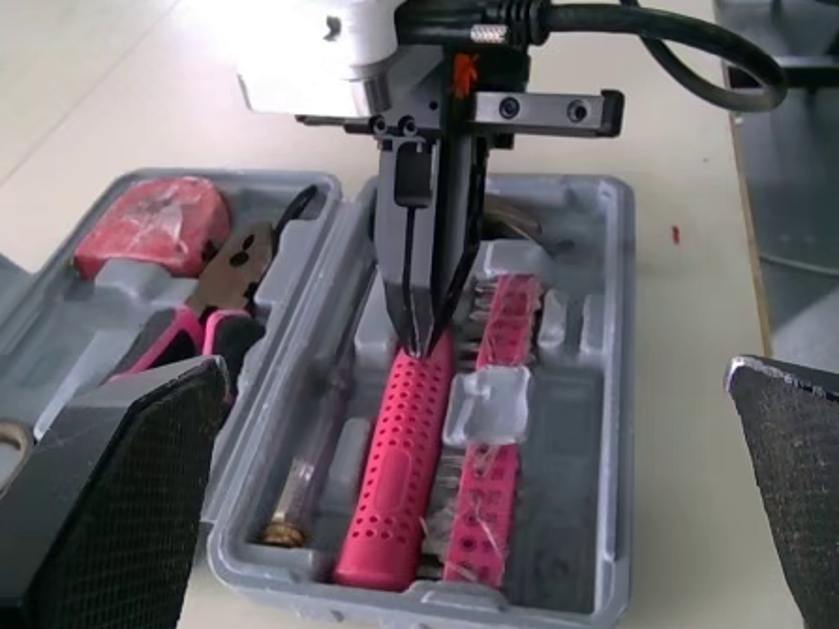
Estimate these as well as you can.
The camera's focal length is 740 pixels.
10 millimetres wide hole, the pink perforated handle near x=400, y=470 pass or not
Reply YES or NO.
NO
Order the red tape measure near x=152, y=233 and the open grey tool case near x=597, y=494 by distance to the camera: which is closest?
In this photo, of the red tape measure near x=152, y=233 and the open grey tool case near x=597, y=494, the one closer to the camera is the open grey tool case.
